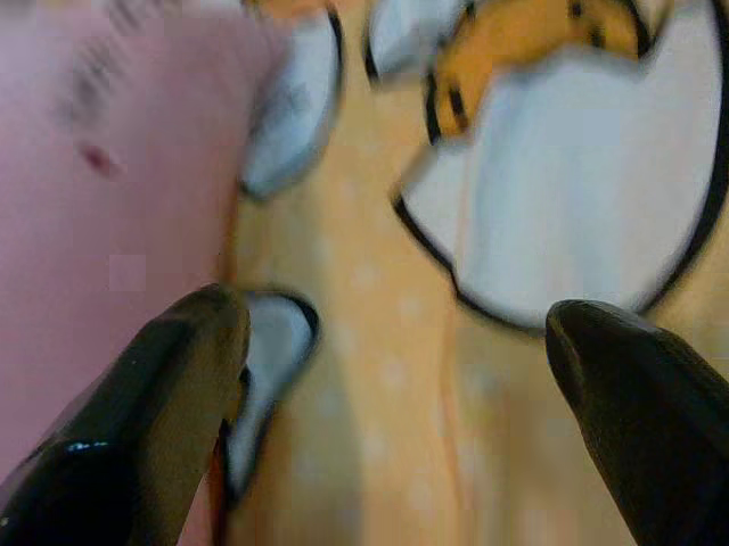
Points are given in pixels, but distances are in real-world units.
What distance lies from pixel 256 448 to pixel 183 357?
0.452 feet

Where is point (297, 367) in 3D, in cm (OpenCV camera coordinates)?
(-2.8, 4.3, 19.9)

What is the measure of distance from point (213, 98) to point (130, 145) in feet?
0.22

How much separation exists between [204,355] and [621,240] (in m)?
0.13

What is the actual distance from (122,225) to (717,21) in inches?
9.38

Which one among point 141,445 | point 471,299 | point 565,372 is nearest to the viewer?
point 141,445

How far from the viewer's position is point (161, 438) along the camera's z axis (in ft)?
0.21

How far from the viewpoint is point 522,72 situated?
193 mm

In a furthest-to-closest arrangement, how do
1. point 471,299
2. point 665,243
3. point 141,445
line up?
point 471,299 → point 665,243 → point 141,445

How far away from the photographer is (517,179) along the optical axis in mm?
174

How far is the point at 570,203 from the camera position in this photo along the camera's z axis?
16.0 centimetres

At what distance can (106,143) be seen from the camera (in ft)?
0.65

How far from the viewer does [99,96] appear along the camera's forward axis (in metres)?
0.20

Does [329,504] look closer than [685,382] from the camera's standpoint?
No

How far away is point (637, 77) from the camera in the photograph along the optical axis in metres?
0.17

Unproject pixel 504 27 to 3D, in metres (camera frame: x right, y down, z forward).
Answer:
(0.064, -0.110, 0.206)

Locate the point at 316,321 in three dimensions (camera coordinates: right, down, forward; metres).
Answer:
(-0.021, 0.023, 0.205)

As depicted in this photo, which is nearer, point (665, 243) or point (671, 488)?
point (671, 488)

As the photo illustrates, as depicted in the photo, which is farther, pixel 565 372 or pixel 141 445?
pixel 565 372

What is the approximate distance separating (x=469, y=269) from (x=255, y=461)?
0.388ft

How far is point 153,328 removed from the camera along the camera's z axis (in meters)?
0.07

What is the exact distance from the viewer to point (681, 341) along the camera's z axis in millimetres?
72

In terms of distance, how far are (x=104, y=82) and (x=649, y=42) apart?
0.23 m
